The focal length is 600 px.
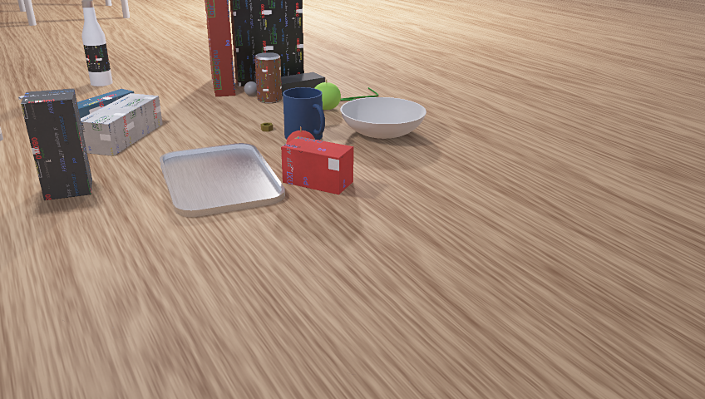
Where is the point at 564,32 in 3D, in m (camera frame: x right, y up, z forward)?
(0.886, 0.698, 2.515)

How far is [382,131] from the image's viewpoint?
1318mm

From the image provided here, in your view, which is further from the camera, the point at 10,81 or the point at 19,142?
the point at 10,81

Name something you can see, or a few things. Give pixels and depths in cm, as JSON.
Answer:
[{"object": "bowl", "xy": [382, 115], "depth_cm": 147.2}, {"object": "tray", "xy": [219, 179], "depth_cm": 115.7}, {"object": "box", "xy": [120, 124], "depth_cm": 127.3}]

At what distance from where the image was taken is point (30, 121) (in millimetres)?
1011

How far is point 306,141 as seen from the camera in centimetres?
114.8

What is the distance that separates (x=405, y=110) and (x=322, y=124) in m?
0.254

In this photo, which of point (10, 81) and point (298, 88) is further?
point (10, 81)

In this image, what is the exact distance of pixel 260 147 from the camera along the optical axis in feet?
4.322

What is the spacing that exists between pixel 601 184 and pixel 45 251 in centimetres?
99.3

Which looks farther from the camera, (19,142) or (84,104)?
(84,104)

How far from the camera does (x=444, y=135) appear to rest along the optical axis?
55.05 inches

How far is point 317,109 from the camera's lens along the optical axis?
1.303m

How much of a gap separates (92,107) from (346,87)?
2.242ft

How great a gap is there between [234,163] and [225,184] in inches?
3.94

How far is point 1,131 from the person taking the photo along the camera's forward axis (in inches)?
52.50

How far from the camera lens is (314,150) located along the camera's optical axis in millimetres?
1111

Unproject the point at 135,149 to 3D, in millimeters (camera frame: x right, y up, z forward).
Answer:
(-468, 109, 1299)
